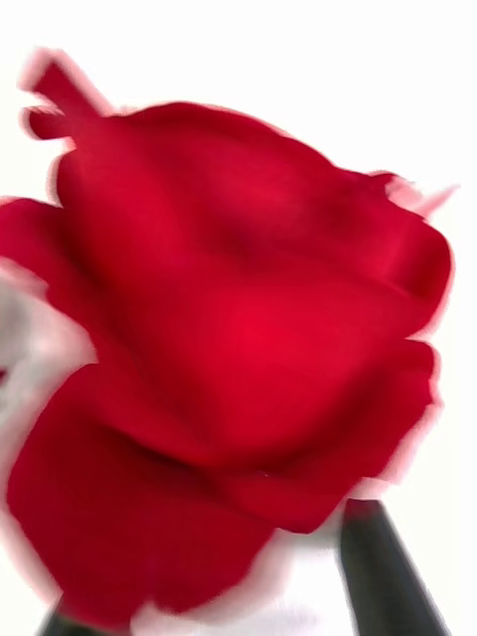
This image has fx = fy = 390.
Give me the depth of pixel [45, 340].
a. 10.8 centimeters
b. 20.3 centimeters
a. 10.8 centimeters
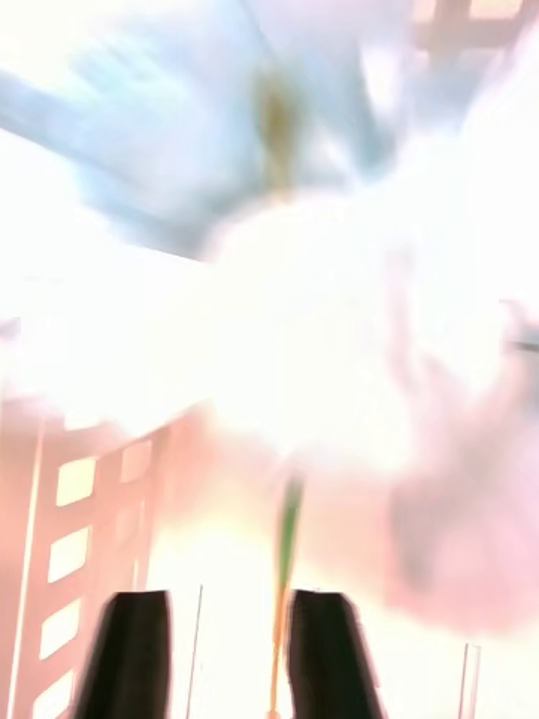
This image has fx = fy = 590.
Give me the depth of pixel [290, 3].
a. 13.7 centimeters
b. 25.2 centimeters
b. 25.2 centimeters
